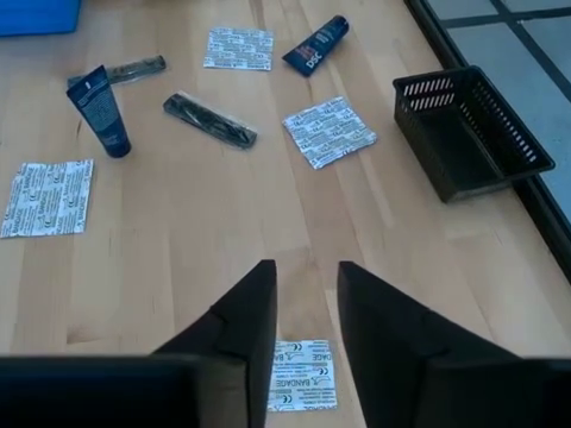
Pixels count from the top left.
Operator: How far does the arm still need to advance before the fingertips are even with the foil sachet at (300, 390)?
[1] 9.0 centimeters [2] 5.3 centimeters [3] 26.5 centimeters [4] 15.5 centimeters
Robot: 4
Operator: In the wrist cam view, is the foil sachet at (300, 390) up or down from where the gripper points, and by how much?
[1] up: 19.8 centimeters [2] down: 19.8 centimeters
Robot: 2
